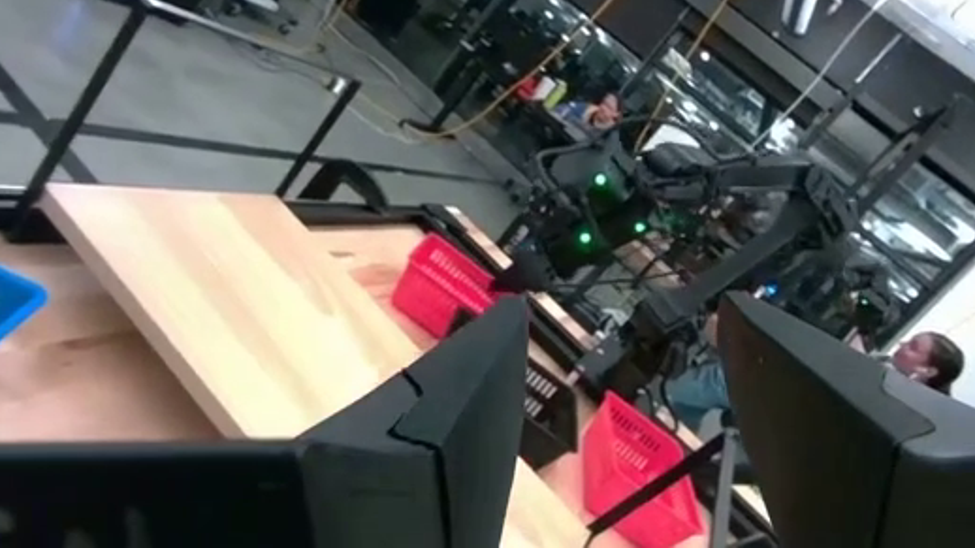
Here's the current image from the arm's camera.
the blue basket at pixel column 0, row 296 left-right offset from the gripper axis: 0.281 meters to the left.
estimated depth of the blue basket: 0.289 meters.
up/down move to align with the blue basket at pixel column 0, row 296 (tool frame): 0.080 meters down.
